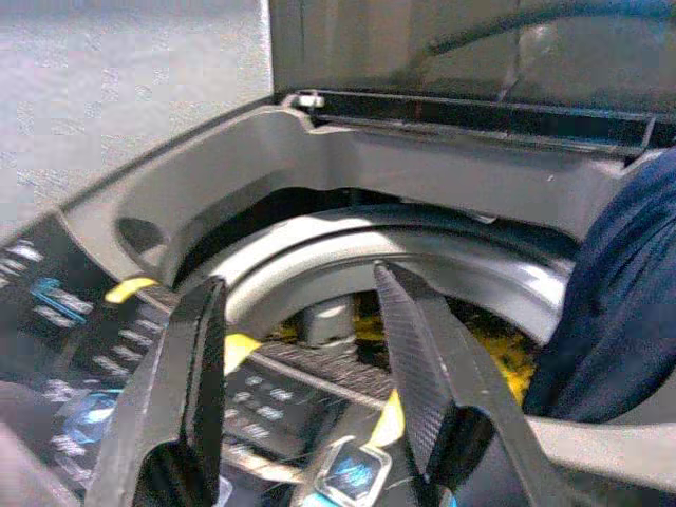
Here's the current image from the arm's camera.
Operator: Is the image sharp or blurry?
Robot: Blurry and grainy, especially lower left
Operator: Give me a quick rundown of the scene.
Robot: A two-fingered gripper is reaching over what looks like an open top-loading washing machine, with a round metallic ring and tub opening inside a grey plastic surround. A dark panel with printed text and yellow marks runs along the lower left, and a dark blue cloth hangs at the right. A pale textured surface is visible at the upper left.
Operator: Say the depth of the drum at (421, 264). (in cm) Return JSON.
Robot: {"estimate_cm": 50.2}
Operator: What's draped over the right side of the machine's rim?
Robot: A dark blue cloth
